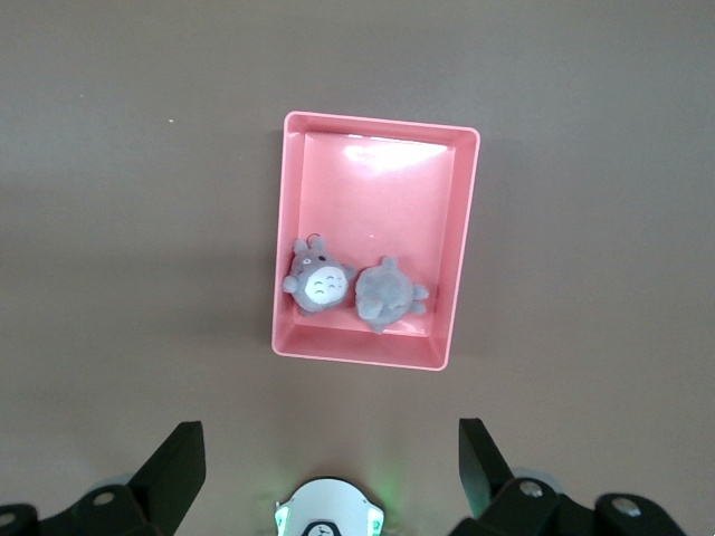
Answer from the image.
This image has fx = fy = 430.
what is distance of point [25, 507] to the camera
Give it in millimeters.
101mm
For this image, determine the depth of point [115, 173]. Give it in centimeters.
65.1cm
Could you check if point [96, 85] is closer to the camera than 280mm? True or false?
false
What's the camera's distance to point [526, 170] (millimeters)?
629mm
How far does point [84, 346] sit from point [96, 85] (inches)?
16.3in
